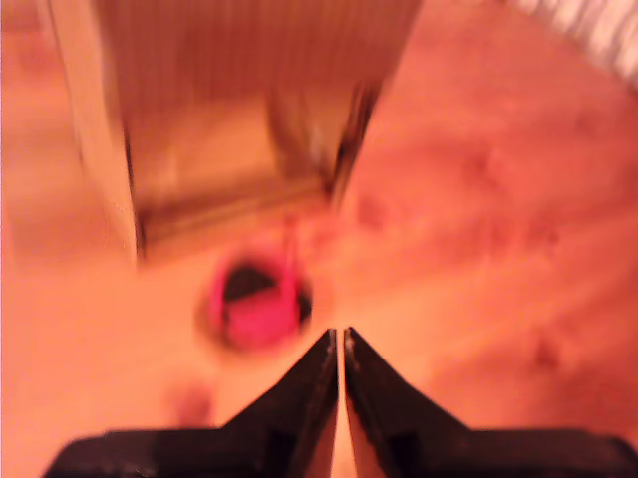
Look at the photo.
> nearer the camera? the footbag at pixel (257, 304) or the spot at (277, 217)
footbag at pixel (257, 304)
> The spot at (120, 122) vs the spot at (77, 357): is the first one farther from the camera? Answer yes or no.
no
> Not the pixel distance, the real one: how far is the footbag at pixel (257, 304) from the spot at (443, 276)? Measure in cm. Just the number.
13.1
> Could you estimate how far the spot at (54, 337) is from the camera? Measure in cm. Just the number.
23.1
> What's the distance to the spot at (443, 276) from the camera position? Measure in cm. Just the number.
31.3
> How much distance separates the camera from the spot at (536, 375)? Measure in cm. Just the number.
28.2
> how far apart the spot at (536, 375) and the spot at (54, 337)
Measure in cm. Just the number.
27.8
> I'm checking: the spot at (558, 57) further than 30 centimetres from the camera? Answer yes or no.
yes
